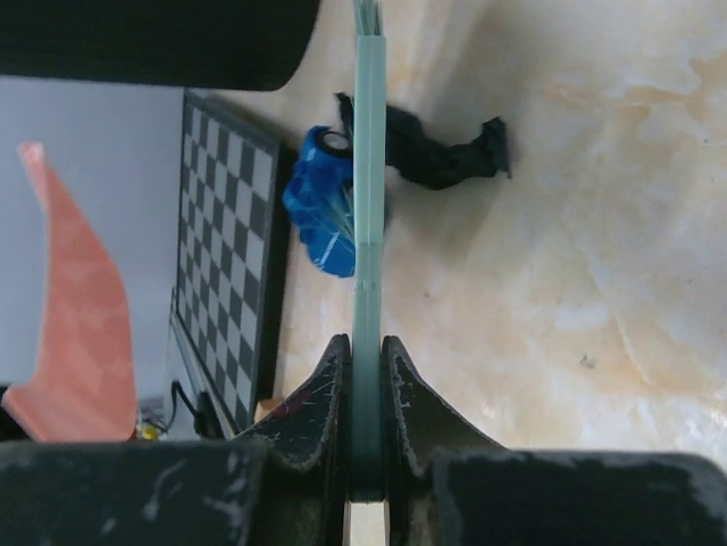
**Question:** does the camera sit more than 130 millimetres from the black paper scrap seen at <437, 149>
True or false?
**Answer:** True

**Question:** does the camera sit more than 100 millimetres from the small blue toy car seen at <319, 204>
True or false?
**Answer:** True

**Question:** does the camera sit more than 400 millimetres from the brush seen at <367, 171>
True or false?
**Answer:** False

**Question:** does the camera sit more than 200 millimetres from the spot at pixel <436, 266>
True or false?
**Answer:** True

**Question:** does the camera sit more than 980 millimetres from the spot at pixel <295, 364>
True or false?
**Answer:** False

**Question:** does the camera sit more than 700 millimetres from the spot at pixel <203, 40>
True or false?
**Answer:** False

